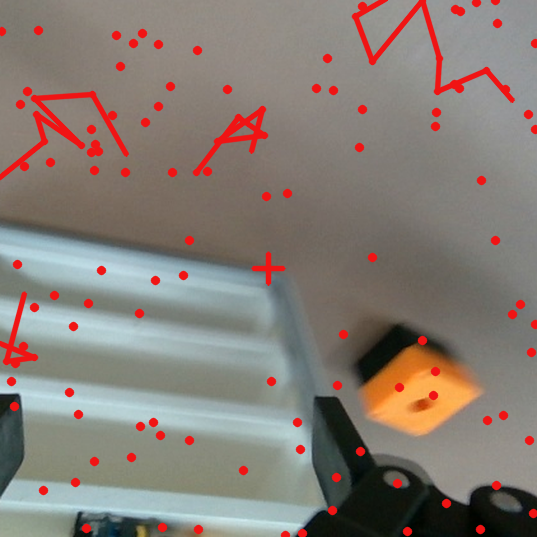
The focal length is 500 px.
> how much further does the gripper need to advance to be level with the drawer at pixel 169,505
about 92 millimetres
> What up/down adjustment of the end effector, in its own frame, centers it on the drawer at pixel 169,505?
91 millimetres down
